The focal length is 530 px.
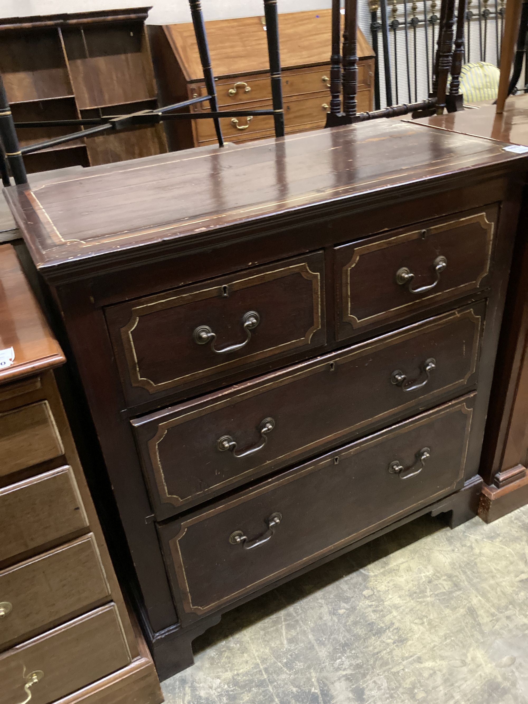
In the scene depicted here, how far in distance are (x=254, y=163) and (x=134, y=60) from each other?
263 centimetres

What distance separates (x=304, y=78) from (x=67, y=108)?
144 centimetres

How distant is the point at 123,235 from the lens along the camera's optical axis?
74 centimetres

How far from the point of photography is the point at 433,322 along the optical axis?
105cm

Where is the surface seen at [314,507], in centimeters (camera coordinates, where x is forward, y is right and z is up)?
(112, 11, -33)

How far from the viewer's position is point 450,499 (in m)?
1.35

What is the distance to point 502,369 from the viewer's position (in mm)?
1233

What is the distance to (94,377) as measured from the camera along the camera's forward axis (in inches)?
30.2

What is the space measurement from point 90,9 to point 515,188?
3.08 metres

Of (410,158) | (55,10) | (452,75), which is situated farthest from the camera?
(55,10)

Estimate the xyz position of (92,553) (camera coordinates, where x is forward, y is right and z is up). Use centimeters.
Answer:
(85, -28, -33)

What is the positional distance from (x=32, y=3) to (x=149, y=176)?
271cm

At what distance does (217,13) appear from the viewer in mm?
3383

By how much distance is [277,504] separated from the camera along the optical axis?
1.06m

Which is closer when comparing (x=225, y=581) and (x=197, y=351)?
(x=197, y=351)

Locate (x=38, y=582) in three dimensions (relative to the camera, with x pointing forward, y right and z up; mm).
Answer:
(819, -352, -360)

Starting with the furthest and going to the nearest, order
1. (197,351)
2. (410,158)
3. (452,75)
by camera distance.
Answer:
(452,75)
(410,158)
(197,351)

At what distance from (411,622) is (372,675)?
0.16m

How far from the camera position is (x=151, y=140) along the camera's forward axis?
3.37 meters

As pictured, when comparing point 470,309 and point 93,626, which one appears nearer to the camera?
point 93,626

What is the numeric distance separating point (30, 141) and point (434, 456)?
9.98 feet

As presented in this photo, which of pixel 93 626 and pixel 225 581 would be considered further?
pixel 225 581

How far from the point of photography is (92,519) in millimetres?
827
